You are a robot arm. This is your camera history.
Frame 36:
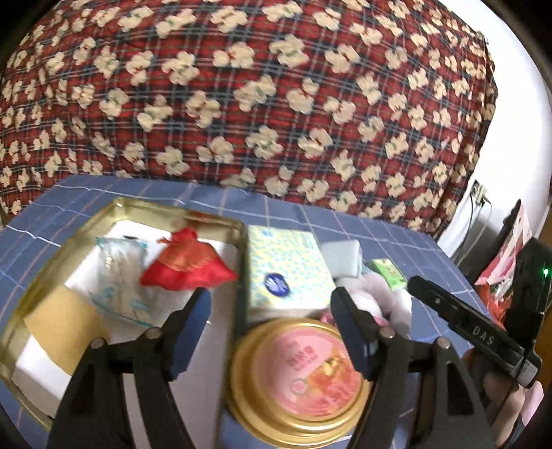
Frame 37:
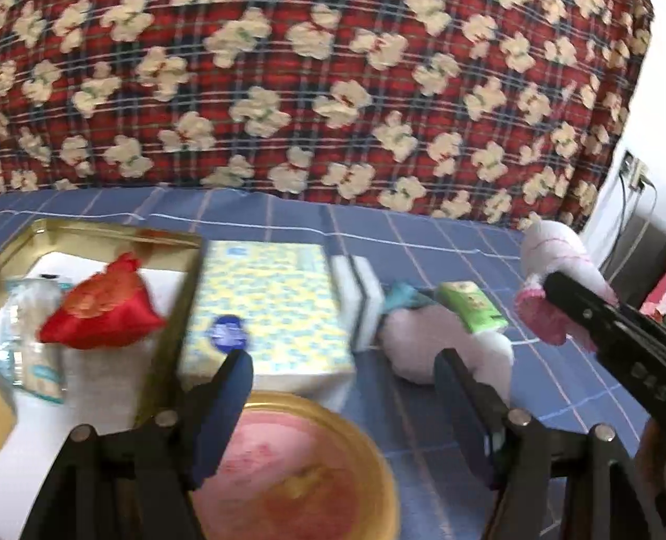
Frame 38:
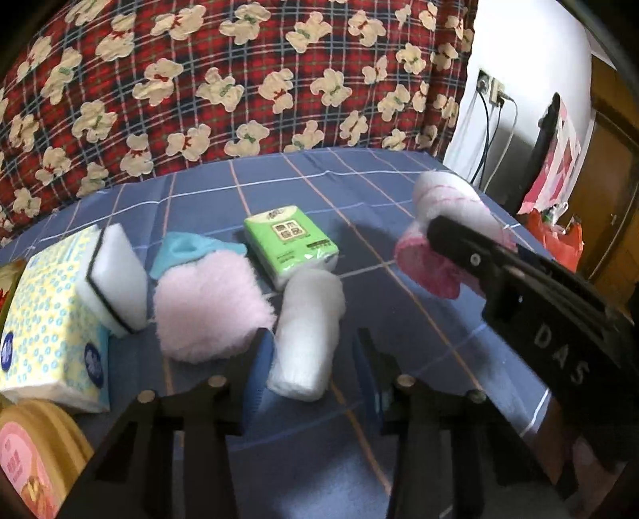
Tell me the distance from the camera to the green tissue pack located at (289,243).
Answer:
Somewhere near 170 millimetres.
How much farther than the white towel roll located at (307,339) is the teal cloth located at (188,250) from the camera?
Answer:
Depth difference is 39 millimetres.
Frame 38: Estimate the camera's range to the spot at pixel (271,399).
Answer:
118 millimetres.
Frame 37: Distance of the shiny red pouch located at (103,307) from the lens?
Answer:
The camera is 143 millimetres from the shiny red pouch located at (103,307).
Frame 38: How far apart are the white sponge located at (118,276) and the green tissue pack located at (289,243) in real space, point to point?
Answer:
~118 millimetres
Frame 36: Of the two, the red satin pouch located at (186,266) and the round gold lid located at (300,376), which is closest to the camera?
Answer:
Looks like the round gold lid.
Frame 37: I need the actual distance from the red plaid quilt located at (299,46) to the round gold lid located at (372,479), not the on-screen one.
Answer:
Approximately 427 millimetres.
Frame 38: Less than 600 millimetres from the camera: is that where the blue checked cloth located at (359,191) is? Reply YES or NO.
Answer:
YES
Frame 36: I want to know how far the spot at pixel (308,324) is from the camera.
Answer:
Around 160 millimetres.
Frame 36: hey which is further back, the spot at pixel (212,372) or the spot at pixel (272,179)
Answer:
the spot at pixel (272,179)
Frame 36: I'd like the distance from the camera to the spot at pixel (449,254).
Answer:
715 millimetres or so.
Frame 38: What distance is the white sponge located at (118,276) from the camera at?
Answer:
Roughly 112 millimetres.
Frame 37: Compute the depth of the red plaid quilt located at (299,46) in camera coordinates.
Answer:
About 324 millimetres from the camera.
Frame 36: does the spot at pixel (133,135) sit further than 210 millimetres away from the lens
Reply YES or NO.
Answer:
YES
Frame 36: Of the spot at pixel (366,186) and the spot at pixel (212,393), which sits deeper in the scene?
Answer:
It would be the spot at pixel (366,186).
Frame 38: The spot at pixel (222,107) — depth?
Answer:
About 290 millimetres.
